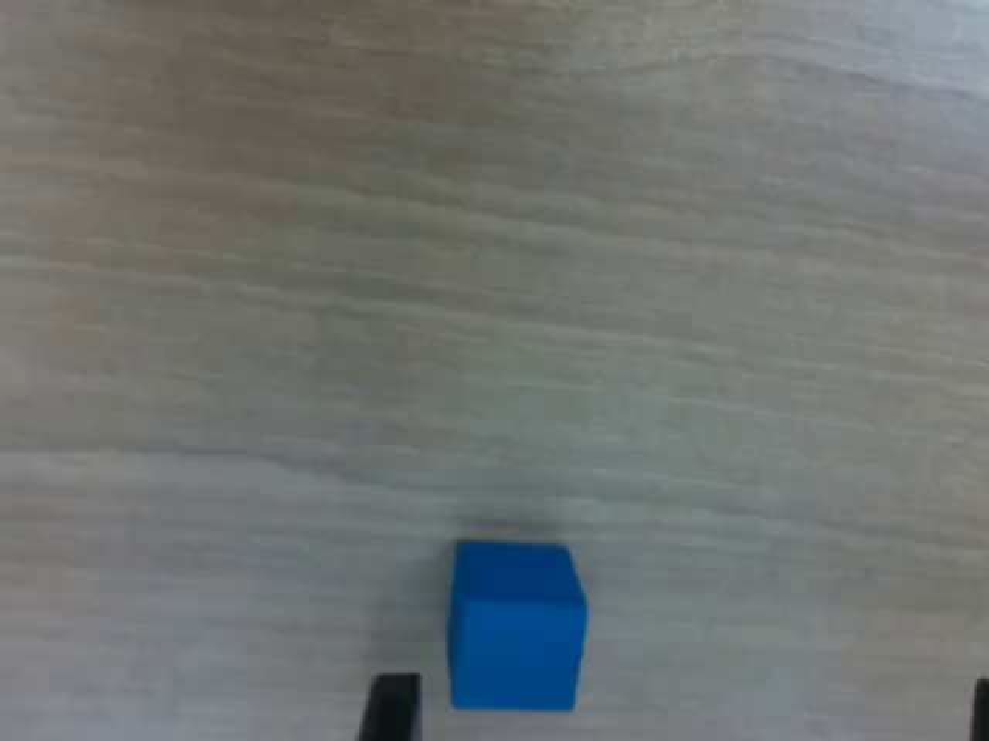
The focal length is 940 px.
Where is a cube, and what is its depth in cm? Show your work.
Location: (516, 625)
Edge pixels: (514, 709), (518, 544)
Span in pixels = √((518 - 514)² + (709 - 544)²) = 165 px
Actual span ≈ 3.5 cm
Depth = focal length × actual span / span in pixels = 940 × 3.5 / 165 = 19.9 cm
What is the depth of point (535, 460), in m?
0.208
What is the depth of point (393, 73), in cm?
18.1
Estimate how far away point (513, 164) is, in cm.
18.8
